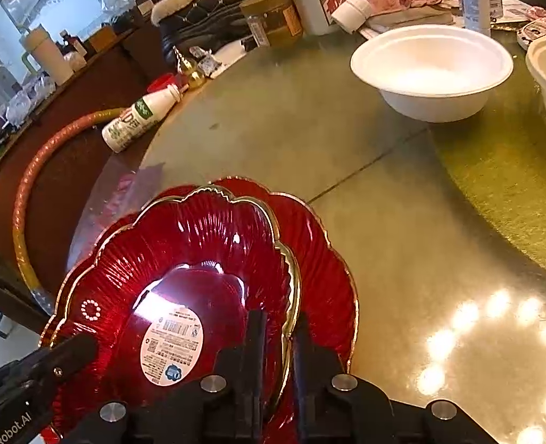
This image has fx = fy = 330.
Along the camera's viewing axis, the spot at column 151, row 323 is 170 millimetres out.
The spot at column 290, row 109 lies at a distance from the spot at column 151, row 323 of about 276 millimetres.
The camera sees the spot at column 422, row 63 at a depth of 251 millimetres.
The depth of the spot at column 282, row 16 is 387 millimetres.
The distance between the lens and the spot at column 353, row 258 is 220 millimetres.
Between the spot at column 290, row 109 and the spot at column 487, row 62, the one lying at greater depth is the spot at column 290, row 109.
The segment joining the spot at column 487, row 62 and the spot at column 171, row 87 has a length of 444 millimetres.
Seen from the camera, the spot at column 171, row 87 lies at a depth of 477 millimetres.
